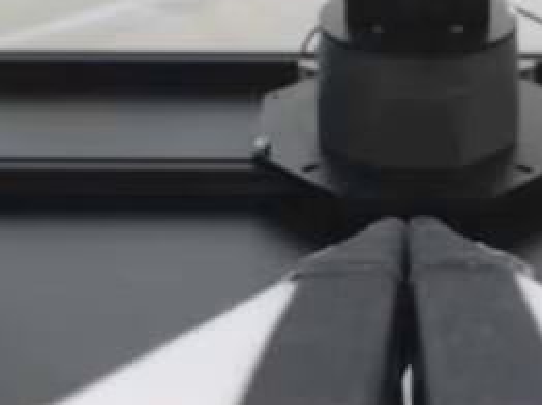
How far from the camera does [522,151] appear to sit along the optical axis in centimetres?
74.9

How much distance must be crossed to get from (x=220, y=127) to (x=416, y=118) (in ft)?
0.658

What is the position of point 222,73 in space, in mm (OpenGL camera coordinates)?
(-34, 91, -936)

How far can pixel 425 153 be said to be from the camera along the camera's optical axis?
2.366 ft

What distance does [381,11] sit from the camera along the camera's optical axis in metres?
0.680

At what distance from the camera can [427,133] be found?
713mm

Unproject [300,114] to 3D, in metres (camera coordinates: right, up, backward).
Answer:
(0.018, 0.054, -0.812)

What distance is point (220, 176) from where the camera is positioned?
78.8 cm

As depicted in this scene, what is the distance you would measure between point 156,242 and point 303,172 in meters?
0.090

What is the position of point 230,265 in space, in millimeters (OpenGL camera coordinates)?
(-21, -34, -721)

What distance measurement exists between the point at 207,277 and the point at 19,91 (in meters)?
0.294

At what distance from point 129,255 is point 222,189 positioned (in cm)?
8.0

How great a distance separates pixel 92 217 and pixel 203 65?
19.9cm

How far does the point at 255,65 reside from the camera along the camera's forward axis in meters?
0.935

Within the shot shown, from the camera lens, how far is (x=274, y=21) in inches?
40.88

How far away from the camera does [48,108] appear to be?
91.8cm

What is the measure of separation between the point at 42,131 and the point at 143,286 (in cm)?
21.3

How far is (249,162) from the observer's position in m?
0.792
